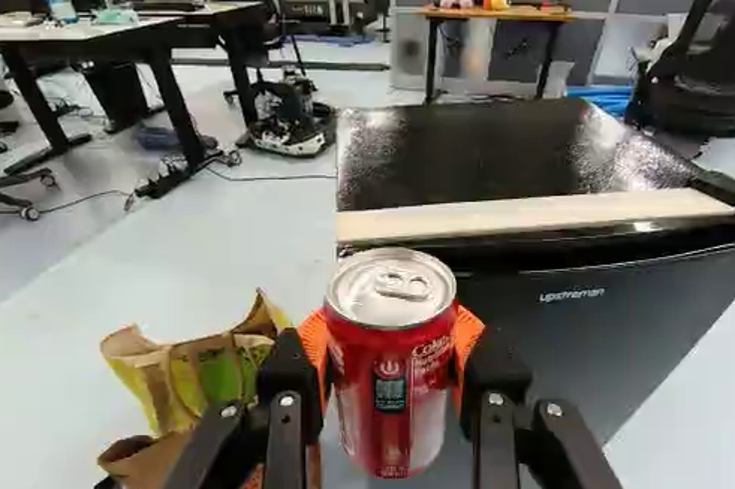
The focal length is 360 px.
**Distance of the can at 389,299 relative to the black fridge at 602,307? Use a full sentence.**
The can at 389,299 lies at a distance from the black fridge at 602,307 of about 13.5 in.

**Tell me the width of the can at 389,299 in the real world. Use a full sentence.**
Width-wise, the can at 389,299 comes in at 2.0 in.

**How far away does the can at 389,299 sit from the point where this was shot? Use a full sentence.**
The z-distance from the camera to the can at 389,299 is 6.0 in.

